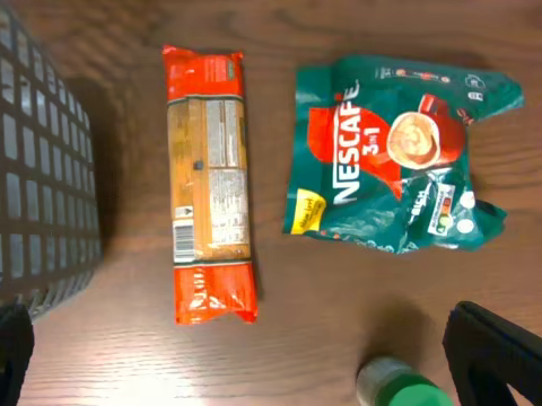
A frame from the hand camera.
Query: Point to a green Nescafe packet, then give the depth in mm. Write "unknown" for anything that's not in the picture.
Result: column 396, row 152, 362 mm
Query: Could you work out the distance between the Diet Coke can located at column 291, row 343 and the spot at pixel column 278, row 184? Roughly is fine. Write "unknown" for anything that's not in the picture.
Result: unknown
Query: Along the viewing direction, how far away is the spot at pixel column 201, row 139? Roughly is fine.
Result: Around 393 mm.
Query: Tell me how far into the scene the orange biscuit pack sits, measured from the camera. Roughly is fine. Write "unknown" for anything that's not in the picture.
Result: Around 388 mm.
